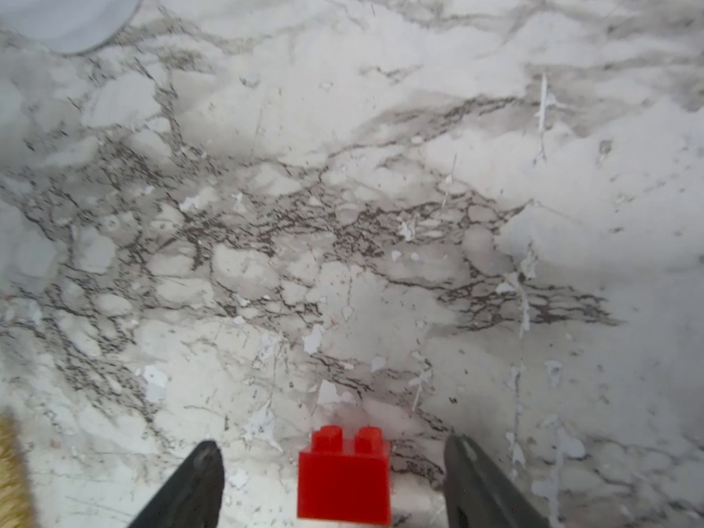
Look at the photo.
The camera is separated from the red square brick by thirteen centimetres.
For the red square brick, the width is three centimetres.
